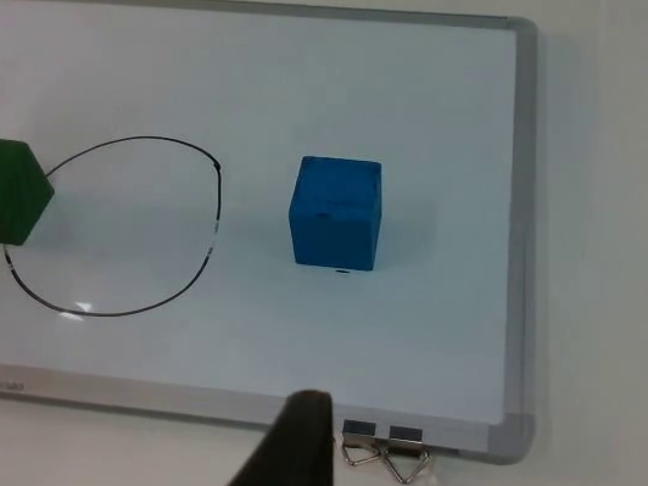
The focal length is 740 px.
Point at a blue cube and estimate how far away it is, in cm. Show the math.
Pixel: (335, 213)
Endpoints: (330, 267), (340, 159)
Size in the image = √((340 - 330)² + (267 - 159)²) = 108 px
Actual size ≈ 6.7 cm
Depth = focal length · actual size / size in the image = 740 · 6.7 / 108 = 45.9 cm
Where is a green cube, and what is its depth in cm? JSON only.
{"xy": [6, 190], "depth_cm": 46.2}
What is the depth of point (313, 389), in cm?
41.4
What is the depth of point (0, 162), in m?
0.460
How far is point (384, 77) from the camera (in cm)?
58.6
